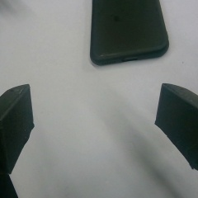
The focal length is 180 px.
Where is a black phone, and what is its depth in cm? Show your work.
Pixel: (128, 30)
Edges: (91, 32), (167, 32)
Apparent size = 167 − 91 = 76 px
Physical size ≈ 7.9 cm
Depth = focal length × physical size / apparent size = 180 × 7.9 / 76 = 18.7 cm
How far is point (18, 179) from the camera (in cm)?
16.1
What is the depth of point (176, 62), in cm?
16.4
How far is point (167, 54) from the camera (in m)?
0.17
